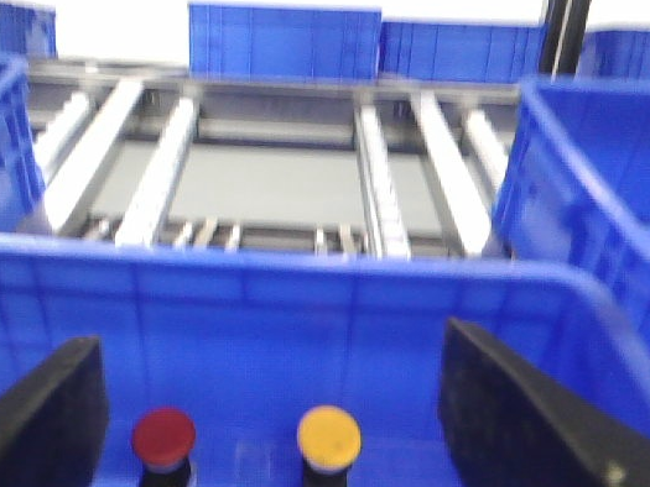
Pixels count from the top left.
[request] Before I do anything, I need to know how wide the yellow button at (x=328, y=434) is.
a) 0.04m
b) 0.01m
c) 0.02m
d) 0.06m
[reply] a
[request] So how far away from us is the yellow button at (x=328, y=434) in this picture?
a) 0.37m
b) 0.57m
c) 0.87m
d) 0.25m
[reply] a
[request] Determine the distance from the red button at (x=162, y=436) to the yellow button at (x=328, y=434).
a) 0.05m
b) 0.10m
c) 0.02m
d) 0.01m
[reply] b
